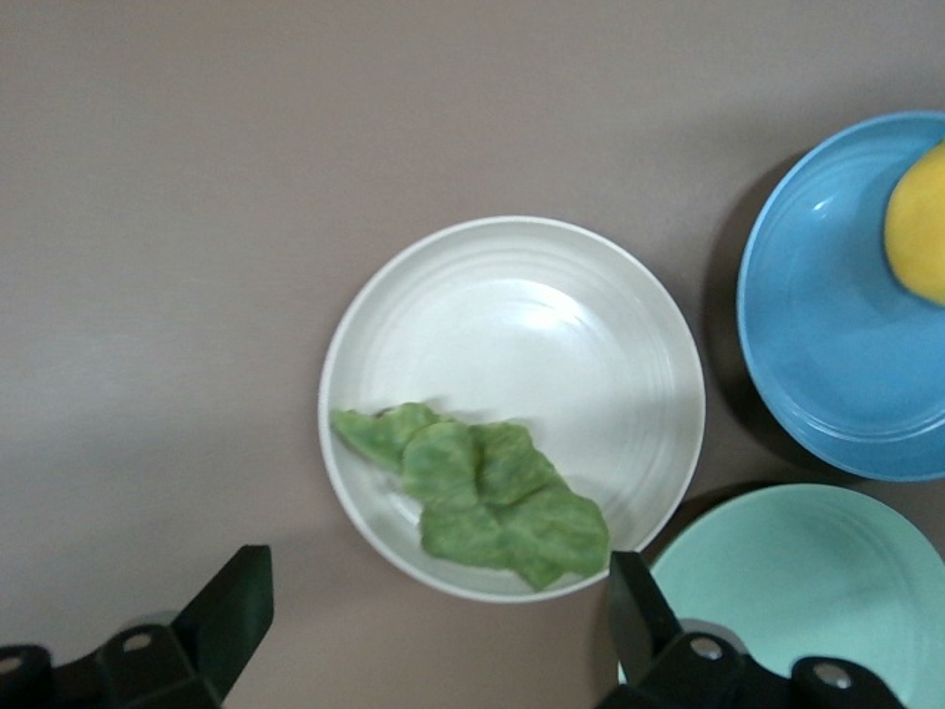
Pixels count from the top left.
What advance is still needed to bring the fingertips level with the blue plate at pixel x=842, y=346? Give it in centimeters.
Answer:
16.6cm
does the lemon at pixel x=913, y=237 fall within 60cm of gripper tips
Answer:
yes
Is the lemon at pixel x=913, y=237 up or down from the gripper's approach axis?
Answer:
up
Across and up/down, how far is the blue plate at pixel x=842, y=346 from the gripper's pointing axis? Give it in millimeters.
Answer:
219mm right, 56mm up
